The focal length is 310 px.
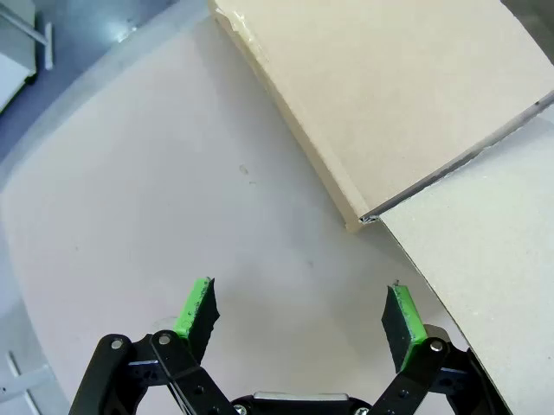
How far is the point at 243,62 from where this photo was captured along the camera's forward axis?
26.5cm

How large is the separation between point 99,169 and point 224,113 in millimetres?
141

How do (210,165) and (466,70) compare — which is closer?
(466,70)

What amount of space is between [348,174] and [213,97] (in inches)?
7.12

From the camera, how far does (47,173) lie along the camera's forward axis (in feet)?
0.96

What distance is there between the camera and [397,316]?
12.0 cm

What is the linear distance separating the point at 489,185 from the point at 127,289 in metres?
0.29

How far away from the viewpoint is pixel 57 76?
1.34 m

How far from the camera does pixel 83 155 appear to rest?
0.938 feet

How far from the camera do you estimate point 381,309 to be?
0.23 metres

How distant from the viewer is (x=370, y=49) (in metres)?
0.13

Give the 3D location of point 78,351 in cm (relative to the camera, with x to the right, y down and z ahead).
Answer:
(-21.3, 15.0, 26.7)

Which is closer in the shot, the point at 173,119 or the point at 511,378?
the point at 511,378

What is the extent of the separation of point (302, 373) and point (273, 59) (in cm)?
22.6

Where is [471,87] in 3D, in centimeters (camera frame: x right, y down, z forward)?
(8.7, -5.5, 11.4)

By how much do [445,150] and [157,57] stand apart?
289 millimetres

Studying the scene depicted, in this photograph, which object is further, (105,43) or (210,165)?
(105,43)

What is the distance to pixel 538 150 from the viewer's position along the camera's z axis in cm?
11.5

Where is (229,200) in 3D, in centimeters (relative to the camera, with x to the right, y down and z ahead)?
(-3.8, -1.0, 25.4)

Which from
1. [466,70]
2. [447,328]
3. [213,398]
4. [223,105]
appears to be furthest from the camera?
[223,105]

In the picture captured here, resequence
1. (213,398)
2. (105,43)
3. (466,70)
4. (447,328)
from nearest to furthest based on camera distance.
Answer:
(213,398), (466,70), (447,328), (105,43)

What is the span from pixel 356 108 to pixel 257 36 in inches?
2.69

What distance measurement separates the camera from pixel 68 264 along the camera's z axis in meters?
0.28
